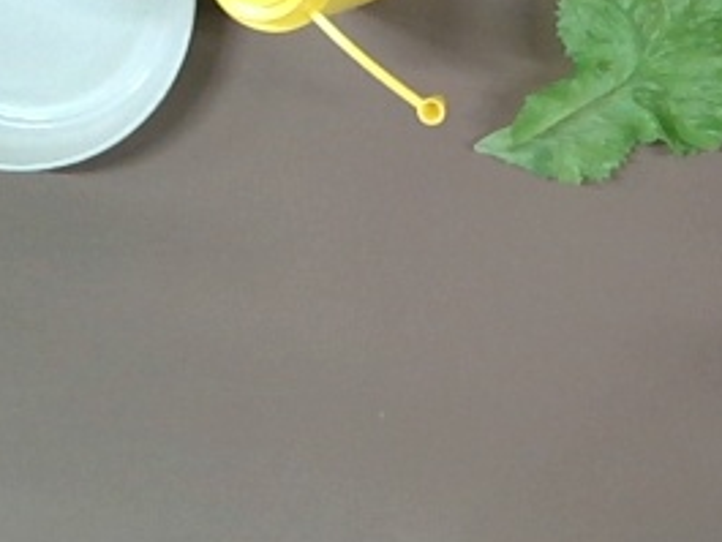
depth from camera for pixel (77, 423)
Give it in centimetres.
63.8 cm.
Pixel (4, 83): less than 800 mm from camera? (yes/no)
Yes.
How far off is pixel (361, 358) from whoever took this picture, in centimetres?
58.4 cm.
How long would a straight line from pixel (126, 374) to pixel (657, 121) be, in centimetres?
32.4 cm.
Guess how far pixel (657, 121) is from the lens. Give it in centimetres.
49.1 cm.
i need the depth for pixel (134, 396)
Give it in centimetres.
62.4 cm.
